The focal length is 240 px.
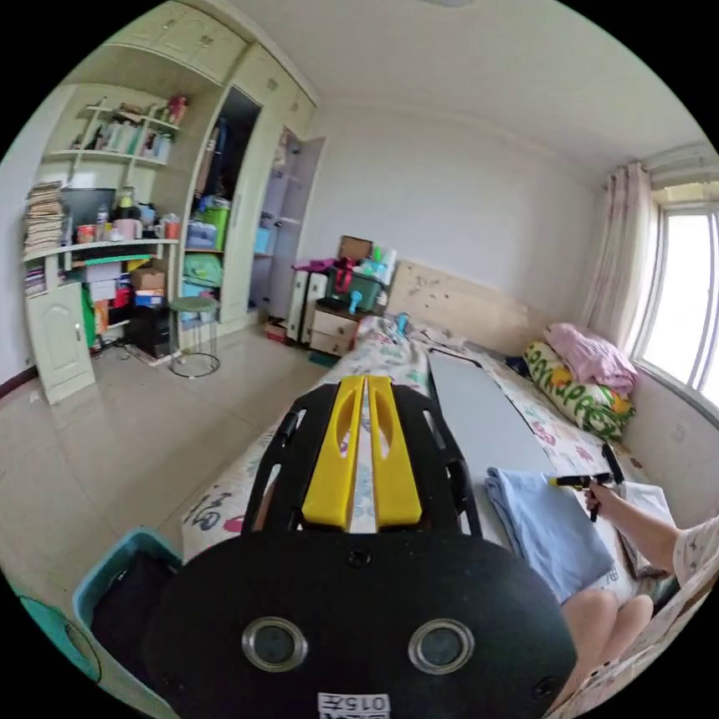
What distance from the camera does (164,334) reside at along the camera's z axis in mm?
2284

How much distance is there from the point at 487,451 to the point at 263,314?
412.1cm

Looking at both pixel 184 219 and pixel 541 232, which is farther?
pixel 541 232

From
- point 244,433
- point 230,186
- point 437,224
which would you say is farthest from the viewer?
point 437,224

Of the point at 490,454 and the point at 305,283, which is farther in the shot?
the point at 305,283

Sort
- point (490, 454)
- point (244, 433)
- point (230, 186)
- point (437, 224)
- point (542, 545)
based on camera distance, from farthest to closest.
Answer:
point (437, 224)
point (230, 186)
point (244, 433)
point (490, 454)
point (542, 545)

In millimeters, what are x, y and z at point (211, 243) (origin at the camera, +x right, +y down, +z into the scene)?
(-1971, -1569, 2586)

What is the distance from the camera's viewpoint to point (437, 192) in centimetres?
287.1

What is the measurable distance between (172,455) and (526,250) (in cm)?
480.4

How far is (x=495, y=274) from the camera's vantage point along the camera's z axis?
10.084 ft

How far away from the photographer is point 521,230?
274.4cm

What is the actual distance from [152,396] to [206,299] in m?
1.23

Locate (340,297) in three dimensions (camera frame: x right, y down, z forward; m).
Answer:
(-0.277, -0.892, 3.340)

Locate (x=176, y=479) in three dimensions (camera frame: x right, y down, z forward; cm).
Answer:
(-126.2, 79.5, 119.3)

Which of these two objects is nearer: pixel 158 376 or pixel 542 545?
pixel 542 545

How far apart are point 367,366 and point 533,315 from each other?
3.00 m

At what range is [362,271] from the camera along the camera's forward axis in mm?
3152

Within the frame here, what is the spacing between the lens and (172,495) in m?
1.08

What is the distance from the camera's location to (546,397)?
2.27 meters

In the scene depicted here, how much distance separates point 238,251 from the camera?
9.814 feet

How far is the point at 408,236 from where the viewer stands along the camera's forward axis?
320.6 centimetres

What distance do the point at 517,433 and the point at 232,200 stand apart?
157.35 inches

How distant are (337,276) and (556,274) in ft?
11.15
